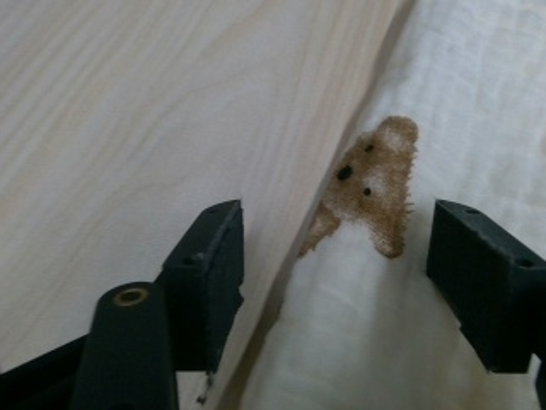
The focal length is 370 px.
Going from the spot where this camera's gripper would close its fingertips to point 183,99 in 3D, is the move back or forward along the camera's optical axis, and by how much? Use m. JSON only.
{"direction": "forward", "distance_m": 0.020}

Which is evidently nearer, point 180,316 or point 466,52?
point 180,316

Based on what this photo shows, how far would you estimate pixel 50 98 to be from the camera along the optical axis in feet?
0.44

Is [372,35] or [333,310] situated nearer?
[333,310]

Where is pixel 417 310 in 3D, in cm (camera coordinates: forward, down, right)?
(10.5, 3.1, 4.2)

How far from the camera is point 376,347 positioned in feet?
0.34

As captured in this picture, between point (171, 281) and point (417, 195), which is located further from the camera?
point (417, 195)

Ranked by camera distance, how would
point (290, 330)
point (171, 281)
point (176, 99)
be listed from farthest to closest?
1. point (176, 99)
2. point (290, 330)
3. point (171, 281)

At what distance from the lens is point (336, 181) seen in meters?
0.12

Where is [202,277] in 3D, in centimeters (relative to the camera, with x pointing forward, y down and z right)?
(6.7, 1.3, -1.2)

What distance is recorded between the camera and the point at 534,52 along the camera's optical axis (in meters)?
0.13

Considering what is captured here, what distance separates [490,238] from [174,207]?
89 mm

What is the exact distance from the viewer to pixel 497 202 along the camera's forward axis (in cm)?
10.1

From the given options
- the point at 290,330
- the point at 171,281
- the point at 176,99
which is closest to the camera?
the point at 171,281

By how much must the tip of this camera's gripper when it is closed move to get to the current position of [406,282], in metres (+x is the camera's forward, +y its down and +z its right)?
(-0.003, 0.016, 0.021)

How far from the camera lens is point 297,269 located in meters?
0.11

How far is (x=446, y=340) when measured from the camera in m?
0.09

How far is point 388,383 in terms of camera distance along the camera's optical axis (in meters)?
0.10

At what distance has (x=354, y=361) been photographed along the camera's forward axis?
0.10 metres

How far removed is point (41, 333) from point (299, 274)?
2.88 inches

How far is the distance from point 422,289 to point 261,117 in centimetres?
7.7

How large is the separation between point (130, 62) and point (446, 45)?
4.60 inches

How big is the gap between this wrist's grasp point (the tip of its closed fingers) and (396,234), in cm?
1.9

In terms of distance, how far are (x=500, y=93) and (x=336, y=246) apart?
0.276ft

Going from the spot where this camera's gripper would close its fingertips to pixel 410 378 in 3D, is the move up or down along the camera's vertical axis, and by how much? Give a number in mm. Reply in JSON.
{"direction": "down", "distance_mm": 41}

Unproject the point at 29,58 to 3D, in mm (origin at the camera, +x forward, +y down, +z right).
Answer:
(139, -52, -86)
